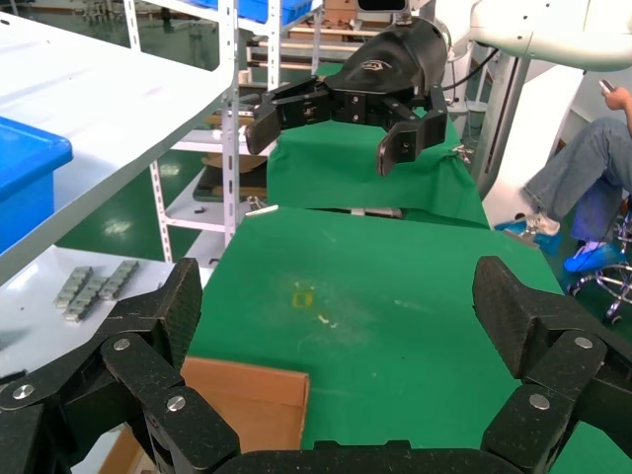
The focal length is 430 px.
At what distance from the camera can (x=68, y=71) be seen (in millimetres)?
621

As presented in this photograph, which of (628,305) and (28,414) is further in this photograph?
(628,305)

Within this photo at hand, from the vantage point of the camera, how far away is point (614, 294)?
2024mm

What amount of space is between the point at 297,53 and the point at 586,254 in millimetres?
1965

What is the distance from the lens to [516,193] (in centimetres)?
191.6

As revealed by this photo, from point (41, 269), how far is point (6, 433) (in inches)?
38.25

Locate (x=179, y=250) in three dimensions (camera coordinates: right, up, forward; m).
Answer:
(-0.678, -0.066, 2.113)

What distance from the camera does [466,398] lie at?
0.552m

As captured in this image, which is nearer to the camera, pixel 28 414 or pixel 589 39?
pixel 28 414

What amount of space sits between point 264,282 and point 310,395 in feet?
0.762

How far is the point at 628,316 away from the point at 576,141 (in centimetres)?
93.5

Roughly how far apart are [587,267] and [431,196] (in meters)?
1.202

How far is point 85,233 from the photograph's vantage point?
7.347 feet

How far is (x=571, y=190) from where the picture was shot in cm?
180.1

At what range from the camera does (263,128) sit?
1.073 ft

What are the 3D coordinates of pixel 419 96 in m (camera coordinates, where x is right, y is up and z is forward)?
(0.087, 0.118, 0.364)

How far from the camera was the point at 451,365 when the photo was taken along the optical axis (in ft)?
1.956

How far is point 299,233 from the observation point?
851 millimetres

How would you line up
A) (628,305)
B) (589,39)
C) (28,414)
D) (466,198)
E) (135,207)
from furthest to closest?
(135,207) > (628,305) > (466,198) > (589,39) > (28,414)

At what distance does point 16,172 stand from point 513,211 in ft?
6.586

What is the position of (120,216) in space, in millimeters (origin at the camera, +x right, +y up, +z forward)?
(-1097, 114, 2387)

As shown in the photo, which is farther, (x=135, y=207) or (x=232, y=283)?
(x=135, y=207)

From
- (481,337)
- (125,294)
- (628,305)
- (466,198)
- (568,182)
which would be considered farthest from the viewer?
(628,305)
